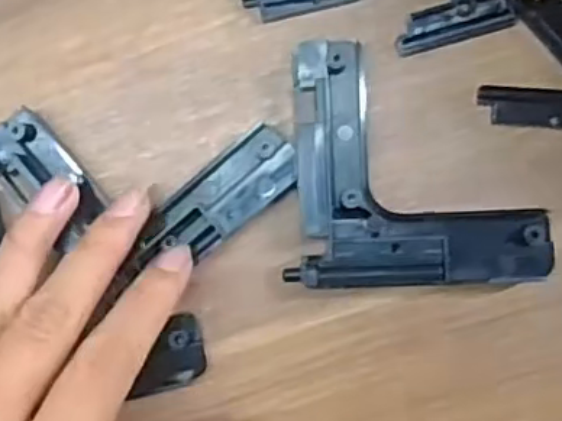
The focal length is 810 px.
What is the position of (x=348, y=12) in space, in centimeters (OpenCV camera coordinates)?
(2.1, -6.2, 25.6)

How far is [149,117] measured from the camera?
0.846ft

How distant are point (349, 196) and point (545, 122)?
0.06 meters

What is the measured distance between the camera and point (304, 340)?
0.850 feet

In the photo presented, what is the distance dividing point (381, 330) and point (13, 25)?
0.504 ft

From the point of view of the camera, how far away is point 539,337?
255 millimetres

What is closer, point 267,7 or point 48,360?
point 48,360

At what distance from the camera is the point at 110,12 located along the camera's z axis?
0.845ft

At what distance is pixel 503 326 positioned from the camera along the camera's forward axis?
0.26 m

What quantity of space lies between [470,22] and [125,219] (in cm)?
12.1

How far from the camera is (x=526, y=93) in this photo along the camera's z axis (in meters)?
0.26

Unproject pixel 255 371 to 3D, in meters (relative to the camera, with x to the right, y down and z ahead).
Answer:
(-0.008, 0.051, 0.258)

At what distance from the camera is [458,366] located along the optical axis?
256mm

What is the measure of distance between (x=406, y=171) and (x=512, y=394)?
0.07m

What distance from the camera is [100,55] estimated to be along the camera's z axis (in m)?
0.26

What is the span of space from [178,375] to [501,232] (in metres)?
0.11

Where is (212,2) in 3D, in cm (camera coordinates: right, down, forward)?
(-2.2, -6.6, 25.7)

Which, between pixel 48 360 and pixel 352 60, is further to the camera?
pixel 352 60

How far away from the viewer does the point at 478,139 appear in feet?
0.84

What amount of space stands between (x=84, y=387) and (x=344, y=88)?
4.61 inches

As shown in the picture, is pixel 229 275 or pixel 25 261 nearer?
pixel 25 261
